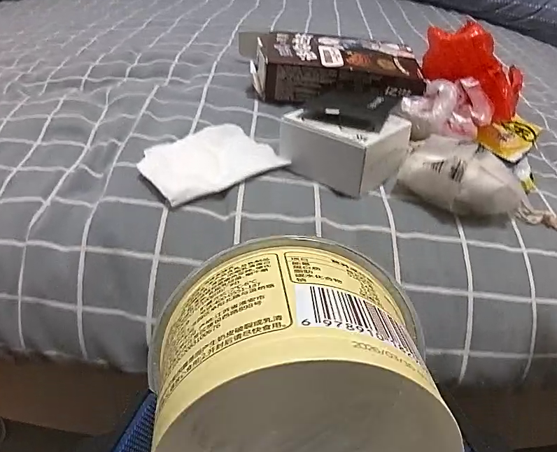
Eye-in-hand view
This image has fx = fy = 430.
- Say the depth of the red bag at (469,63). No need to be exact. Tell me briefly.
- Roughly 35 cm.
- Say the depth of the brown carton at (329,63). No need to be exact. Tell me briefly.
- Roughly 37 cm.
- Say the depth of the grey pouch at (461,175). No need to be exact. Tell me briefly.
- Roughly 26 cm.
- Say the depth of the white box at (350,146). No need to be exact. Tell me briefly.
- Roughly 27 cm.
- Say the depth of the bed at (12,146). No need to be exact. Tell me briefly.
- Roughly 32 cm.
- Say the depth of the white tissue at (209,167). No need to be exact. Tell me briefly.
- Roughly 29 cm.
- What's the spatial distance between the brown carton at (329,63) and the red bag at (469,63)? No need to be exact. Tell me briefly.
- Roughly 13 cm in a straight line.
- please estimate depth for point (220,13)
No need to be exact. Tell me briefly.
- 66 cm.
